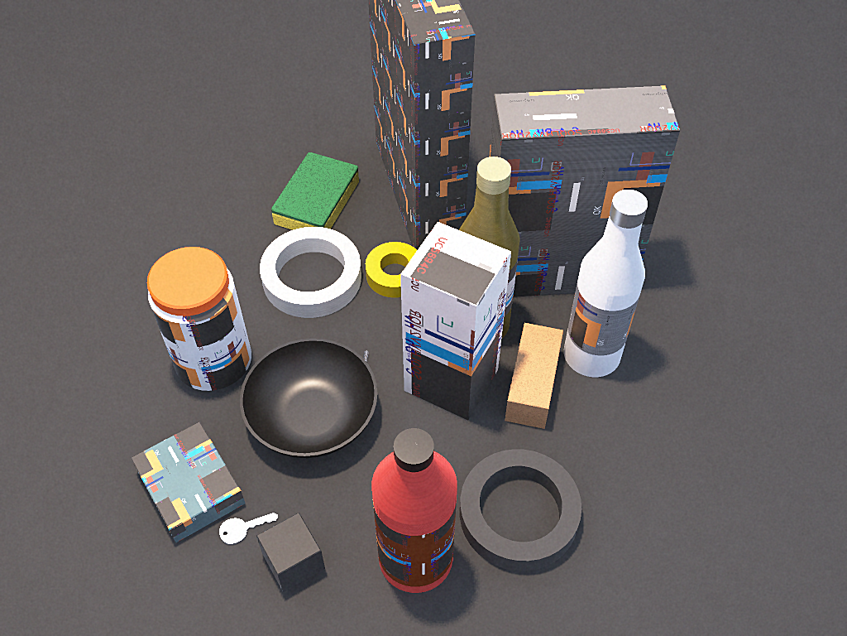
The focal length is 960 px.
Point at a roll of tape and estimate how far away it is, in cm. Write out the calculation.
Position in the image: (317, 299)
Opposite edges: (262, 279), (360, 265)
Size in the image = √((360 − 262)² + (279 − 265)²) = 99 px
Real size ≈ 10.7 cm
Depth = focal length × real size ÷ size in the image = 960 × 10.7 ÷ 99 = 103.8 cm
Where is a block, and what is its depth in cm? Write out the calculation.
Position in the image: (291, 551)
Opposite edges: (276, 524), (305, 578)
Size in the image = √((305 − 276)² + (578 − 524)²) = 61 px
Real size ≈ 5.5 cm
Depth = focal length × real size ÷ size in the image = 960 × 5.5 ÷ 61 = 86.6 cm
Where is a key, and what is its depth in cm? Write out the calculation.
Position in the image: (241, 527)
Opposite edges: (221, 537), (264, 516)
Size in the image = √((264 − 221)² + (537 − 516)²) = 48 px
Real size ≈ 4.3 cm
Depth = focal length × real size ÷ size in the image = 960 × 4.3 ÷ 48 = 86.0 cm
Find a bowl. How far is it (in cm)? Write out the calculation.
Position in the image: (308, 397)
Opposite edges: (240, 397), (376, 397)
Size in the image = 376 − 240 = 136 px
Real size ≈ 13.3 cm
Depth = focal length × real size ÷ size in the image = 960 × 13.3 ÷ 136 = 93.9 cm
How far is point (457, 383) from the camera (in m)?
0.92
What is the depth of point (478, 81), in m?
1.27
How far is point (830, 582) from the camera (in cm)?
86.7
